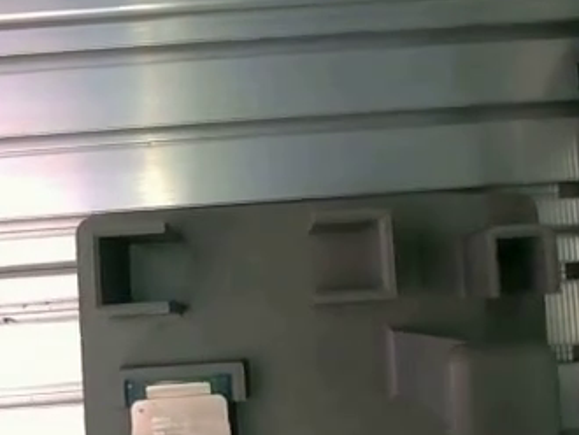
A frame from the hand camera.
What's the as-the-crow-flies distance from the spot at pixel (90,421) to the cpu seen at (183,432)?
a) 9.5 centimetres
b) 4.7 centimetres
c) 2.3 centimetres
b
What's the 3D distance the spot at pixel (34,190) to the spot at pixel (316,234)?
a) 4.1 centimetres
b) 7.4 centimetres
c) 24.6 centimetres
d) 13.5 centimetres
d
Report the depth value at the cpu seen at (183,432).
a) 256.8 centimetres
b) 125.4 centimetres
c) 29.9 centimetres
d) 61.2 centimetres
c
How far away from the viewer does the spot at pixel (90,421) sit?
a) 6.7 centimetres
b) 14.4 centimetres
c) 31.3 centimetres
c
